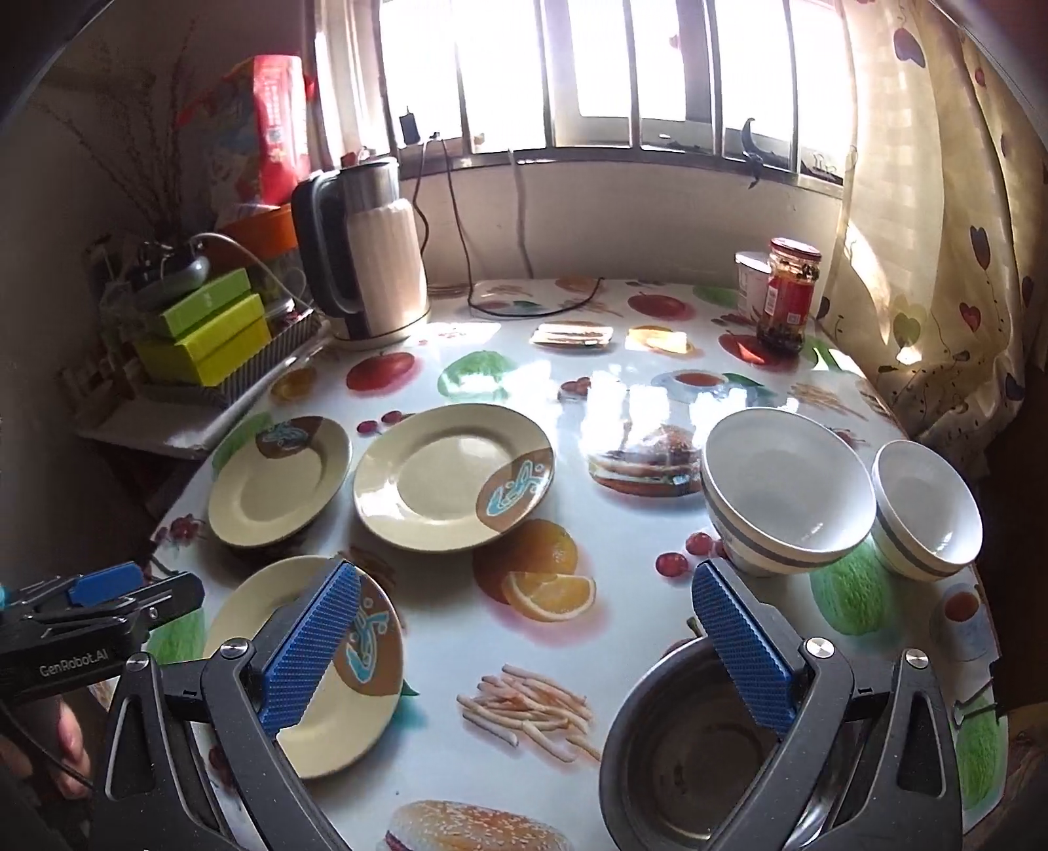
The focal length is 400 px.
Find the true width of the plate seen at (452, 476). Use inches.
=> 5.7 in
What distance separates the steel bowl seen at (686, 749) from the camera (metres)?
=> 0.142 m
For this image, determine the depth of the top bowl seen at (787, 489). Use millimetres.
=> 211 mm
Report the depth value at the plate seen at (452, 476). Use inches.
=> 11.5 in
